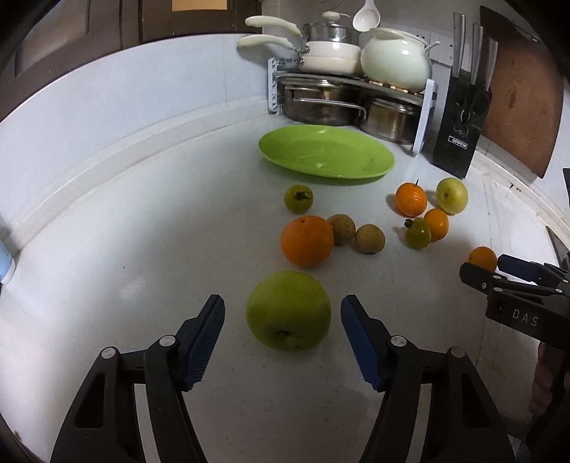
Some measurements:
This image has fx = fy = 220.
Looking at this photo, what's the depth of the plate @ column 326, row 157 in cm? Leave out the unit.
32.0

I'd like to know which is nearer the camera: the point at column 186, row 202 or the point at column 103, row 254.
point at column 103, row 254

Measure the straight-line distance from the point at column 375, row 202 to the point at column 361, row 140. [cm] Leave out the unit.
18.6

So which is further, the point at column 379, row 112 or the point at column 393, row 68?
point at column 379, row 112

